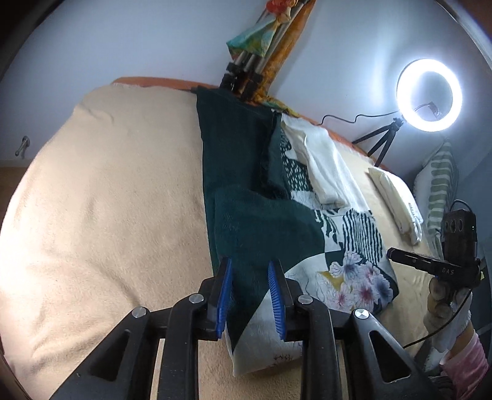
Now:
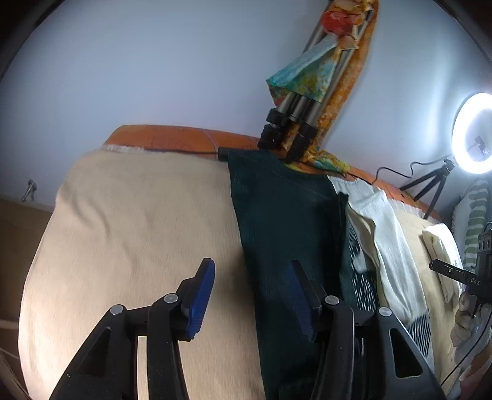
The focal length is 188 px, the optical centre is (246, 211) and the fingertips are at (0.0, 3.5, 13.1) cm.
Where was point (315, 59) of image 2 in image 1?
[259, 29]
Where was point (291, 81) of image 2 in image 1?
[243, 43]
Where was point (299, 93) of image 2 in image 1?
[249, 51]
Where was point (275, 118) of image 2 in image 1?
[231, 68]
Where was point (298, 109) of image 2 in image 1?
[249, 63]
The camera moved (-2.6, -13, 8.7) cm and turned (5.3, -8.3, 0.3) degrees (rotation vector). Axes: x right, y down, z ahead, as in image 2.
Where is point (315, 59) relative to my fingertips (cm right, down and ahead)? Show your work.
Same point in image 1: (259, 29)
Lens distortion: too large to triangulate
Estimated depth ≈ 15.5 cm
Right of the camera ≈ 8.1 cm
Down from the camera ≈ -17.9 cm
Offset = (right, down, depth) − fingertips = (8.1, -17.9, 15.5) − (0.0, 3.5, 13.1) = (8.1, -21.4, 2.4) cm
Between the fingers? no
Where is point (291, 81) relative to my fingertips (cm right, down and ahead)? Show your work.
Same point in image 1: (243, 43)
Lens distortion: too large to triangulate
Estimated depth ≈ 18.2 cm
Right of the camera ≈ 5.5 cm
Down from the camera ≈ -15.7 cm
Offset = (right, down, depth) − fingertips = (5.5, -15.7, 18.2) − (0.0, 3.5, 13.1) = (5.5, -19.2, 5.1) cm
Between the fingers? no
